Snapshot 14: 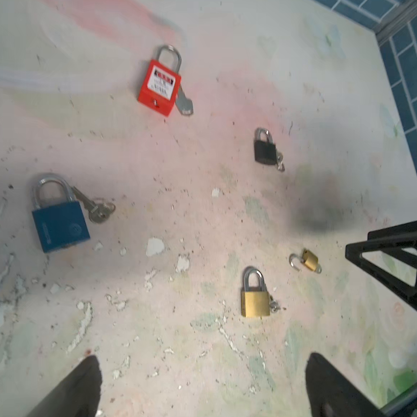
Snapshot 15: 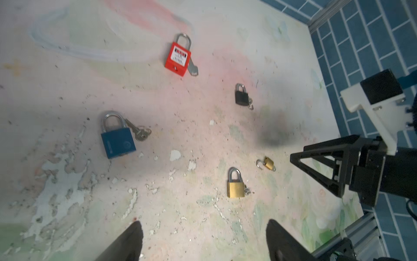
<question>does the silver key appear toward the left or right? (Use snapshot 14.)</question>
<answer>left</answer>
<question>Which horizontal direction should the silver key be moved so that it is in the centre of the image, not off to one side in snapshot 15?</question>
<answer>right</answer>
